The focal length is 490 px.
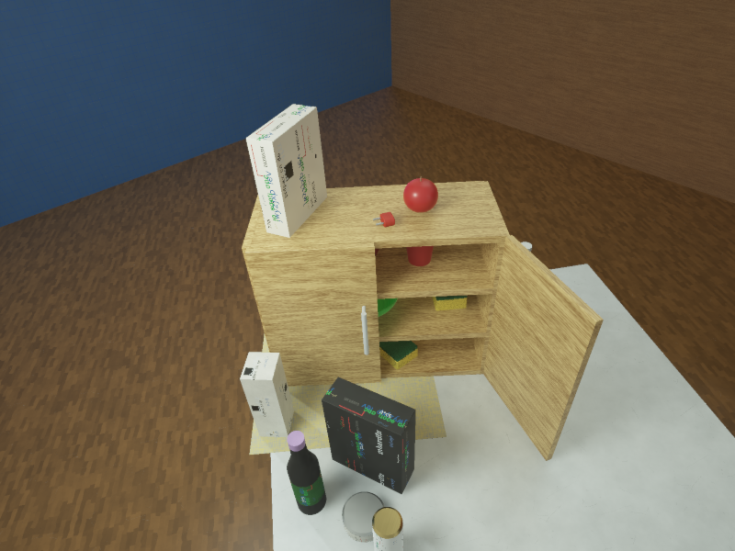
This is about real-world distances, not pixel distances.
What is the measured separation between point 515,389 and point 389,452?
338 mm

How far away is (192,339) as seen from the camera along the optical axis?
259.1 cm

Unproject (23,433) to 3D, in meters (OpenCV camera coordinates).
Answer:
(-1.544, 0.711, 2.196)

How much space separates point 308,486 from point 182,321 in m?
2.015

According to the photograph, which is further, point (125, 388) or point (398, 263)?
point (125, 388)

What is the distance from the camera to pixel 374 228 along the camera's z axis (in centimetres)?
98.8

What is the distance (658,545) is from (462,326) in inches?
21.55

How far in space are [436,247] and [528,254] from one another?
0.944 ft

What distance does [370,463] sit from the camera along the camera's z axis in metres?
0.982

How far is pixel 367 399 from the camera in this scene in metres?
0.918

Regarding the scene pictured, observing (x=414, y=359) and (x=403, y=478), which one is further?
(x=414, y=359)

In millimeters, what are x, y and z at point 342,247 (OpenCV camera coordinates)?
(-49, -54, 943)

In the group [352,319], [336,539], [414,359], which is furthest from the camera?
[414,359]

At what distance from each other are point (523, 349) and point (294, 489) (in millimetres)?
526

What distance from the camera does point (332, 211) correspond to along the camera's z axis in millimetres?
1042

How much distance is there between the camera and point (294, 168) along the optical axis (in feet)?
3.057

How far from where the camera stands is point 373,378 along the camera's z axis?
1.203m

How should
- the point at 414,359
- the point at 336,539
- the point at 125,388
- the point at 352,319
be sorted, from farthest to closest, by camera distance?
the point at 125,388, the point at 414,359, the point at 352,319, the point at 336,539

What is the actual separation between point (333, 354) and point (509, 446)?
0.441 meters

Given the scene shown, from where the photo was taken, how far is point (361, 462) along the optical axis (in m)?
1.000

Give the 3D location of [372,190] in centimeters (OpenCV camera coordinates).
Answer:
(1.1, -19.1, 110.1)

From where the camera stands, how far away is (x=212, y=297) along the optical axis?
9.318 feet

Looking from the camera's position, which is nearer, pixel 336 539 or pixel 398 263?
pixel 336 539
